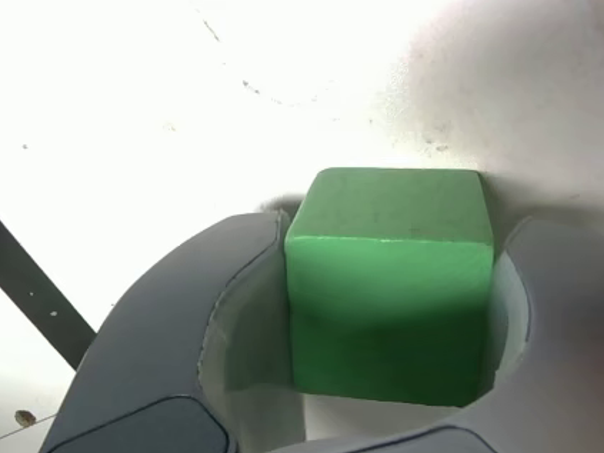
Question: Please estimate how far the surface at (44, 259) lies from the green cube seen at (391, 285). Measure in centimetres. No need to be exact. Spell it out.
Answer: twelve centimetres

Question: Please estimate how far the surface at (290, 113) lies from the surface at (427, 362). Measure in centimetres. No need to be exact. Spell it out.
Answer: seven centimetres

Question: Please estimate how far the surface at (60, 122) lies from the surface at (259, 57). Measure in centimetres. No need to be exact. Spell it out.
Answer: six centimetres

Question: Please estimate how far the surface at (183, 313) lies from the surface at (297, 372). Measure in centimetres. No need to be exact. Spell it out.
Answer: four centimetres

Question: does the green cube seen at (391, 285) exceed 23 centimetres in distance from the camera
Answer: nope

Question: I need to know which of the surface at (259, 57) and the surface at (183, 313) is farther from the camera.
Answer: the surface at (259, 57)

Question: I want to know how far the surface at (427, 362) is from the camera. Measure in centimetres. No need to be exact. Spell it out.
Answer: eleven centimetres

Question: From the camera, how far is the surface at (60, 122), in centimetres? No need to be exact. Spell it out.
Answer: fifteen centimetres

